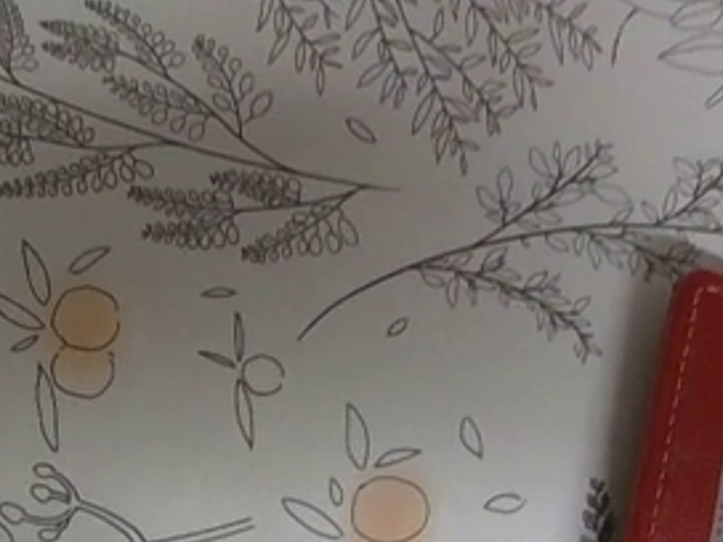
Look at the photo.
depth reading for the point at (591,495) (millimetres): 179
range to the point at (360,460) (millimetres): 172
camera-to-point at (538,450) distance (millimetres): 178
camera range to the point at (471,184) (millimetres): 179
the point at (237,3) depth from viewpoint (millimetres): 174
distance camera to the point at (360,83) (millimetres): 177
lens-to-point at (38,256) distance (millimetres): 165
